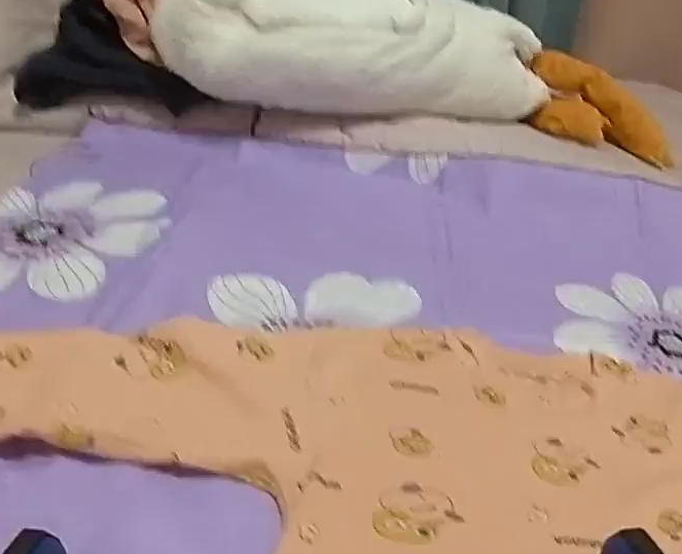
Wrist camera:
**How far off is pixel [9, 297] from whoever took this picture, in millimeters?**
approx. 446 millimeters

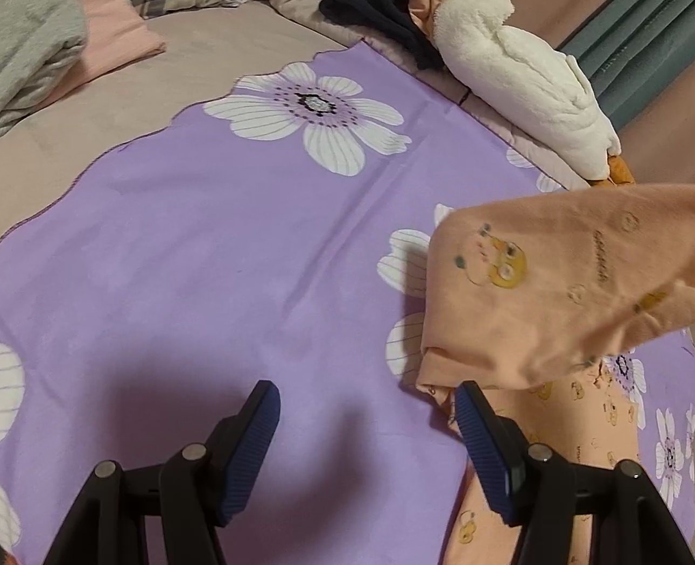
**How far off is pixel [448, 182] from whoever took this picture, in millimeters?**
approx. 381 millimeters

